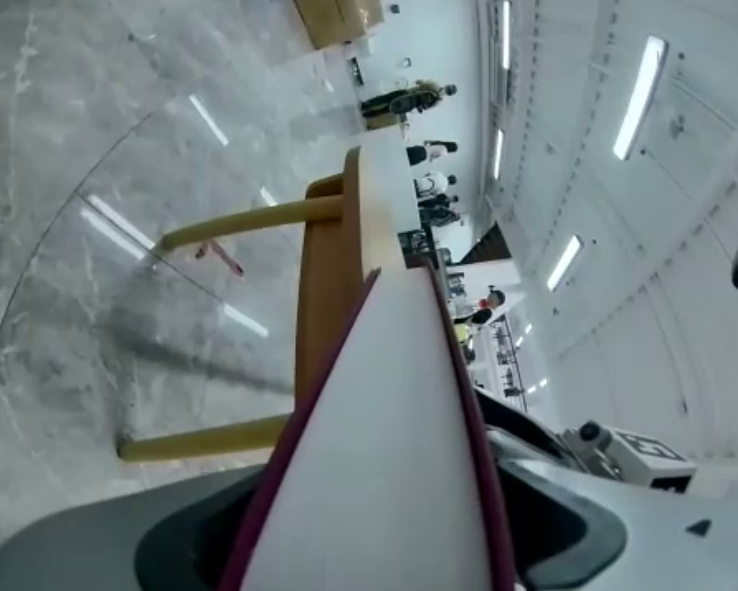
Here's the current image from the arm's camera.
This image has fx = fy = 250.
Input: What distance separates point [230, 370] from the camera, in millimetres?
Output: 574 mm.
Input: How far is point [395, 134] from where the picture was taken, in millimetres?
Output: 3067 mm.
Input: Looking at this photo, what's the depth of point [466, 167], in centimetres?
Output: 546.6 cm.
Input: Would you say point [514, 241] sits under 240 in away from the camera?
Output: Yep.
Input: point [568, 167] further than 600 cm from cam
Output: Nope.
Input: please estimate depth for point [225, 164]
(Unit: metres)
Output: 0.699 m.
